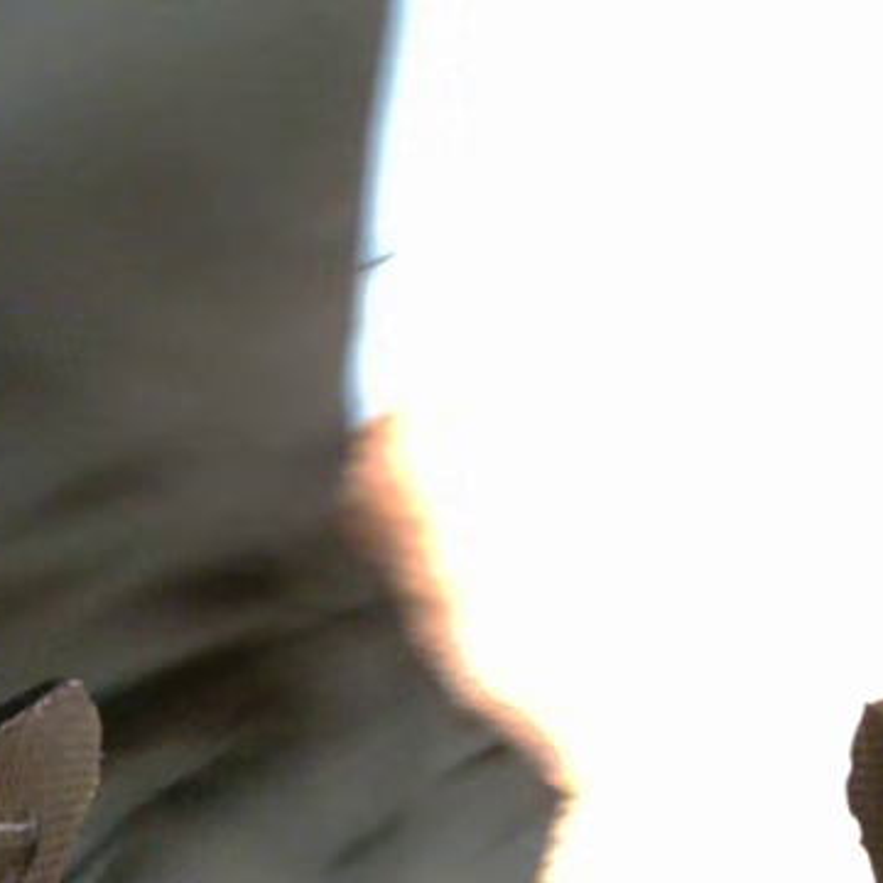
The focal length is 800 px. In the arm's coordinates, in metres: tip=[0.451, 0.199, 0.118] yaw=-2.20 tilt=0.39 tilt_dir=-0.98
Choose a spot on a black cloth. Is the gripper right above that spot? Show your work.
Black cloth: pixel (25, 187)
Spot straight below the gripper: (412, 527)
Gap right in the image ≈ -0.090 m
Gap up in the image ≈ 0.083 m
Image right, in the arm's axes = (cos(yaw), sin(yaw)) = (cos(-2.20), sin(-2.20)) = (-0.589, -0.808)
Image up, in the arm's axes = (-sin(yaw), cos(yaw)) = (0.808, -0.589)
Move = gap right · image right + gap up · image up = -0.090 · (-0.589, -0.808) + 0.083 · (0.808, -0.589) = (0.120, 0.024) m
Goal = tip + move = (0.451, 0.199) + (0.120, 0.024) = (0.571, 0.223) m
Length of the move = √(0.120² + 0.024²) = 0.122 m
Lined up (within 0.02 m)? 0.122 ≥ 0.02, so no
